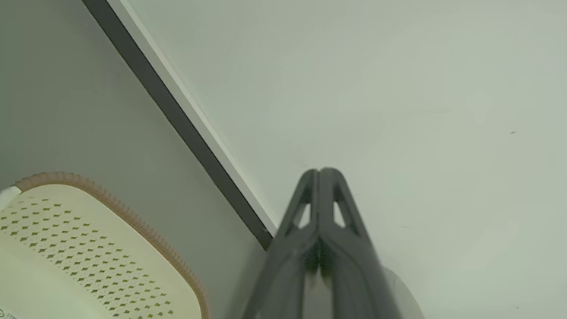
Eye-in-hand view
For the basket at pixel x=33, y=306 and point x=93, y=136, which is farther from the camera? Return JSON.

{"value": "point x=93, y=136"}

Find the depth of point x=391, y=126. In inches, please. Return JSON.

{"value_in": 24.4}

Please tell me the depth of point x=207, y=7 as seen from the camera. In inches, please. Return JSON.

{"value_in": 21.9}

